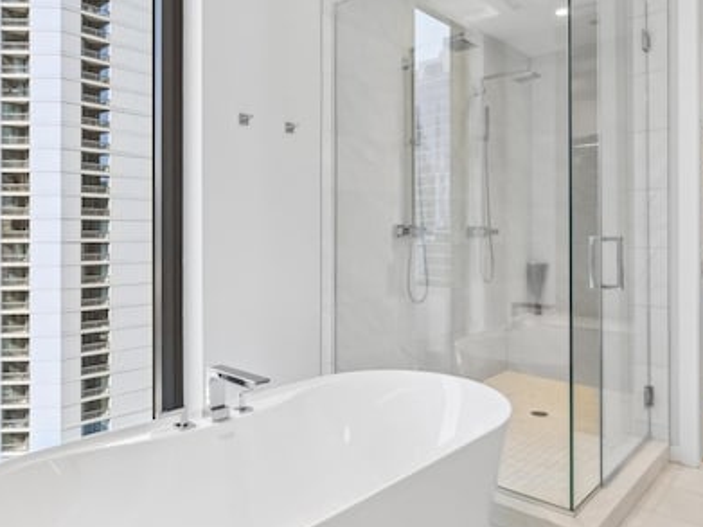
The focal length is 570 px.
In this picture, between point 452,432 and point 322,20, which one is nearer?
point 452,432

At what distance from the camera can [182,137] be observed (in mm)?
2302

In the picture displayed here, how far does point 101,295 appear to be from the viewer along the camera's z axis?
2.19 metres

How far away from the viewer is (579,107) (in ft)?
6.84

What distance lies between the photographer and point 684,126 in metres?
2.60

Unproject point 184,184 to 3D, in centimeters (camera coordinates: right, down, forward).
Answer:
(-66, -32, 230)

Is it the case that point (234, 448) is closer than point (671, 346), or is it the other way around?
point (234, 448)

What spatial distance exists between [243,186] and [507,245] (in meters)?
1.17

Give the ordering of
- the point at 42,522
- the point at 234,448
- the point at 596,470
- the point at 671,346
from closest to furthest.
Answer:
the point at 42,522 < the point at 234,448 < the point at 596,470 < the point at 671,346

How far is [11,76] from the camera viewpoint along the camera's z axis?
6.33 feet

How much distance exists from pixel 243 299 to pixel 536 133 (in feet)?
4.60

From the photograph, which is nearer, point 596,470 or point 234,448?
point 234,448

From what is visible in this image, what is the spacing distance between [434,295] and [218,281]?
1002mm

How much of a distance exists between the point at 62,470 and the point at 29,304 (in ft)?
2.37

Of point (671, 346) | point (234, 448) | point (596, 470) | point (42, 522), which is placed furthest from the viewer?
point (671, 346)

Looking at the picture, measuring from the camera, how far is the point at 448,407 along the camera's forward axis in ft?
6.81

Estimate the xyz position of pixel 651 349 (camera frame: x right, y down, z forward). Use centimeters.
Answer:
(148, 42, 271)

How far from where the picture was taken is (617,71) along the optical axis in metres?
2.42

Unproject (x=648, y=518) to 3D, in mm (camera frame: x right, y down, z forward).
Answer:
(1183, 1016, 2205)

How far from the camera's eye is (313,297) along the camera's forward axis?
272cm

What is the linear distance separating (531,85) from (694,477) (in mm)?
1944

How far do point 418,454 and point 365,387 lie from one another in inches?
12.2

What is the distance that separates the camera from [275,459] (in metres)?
1.96
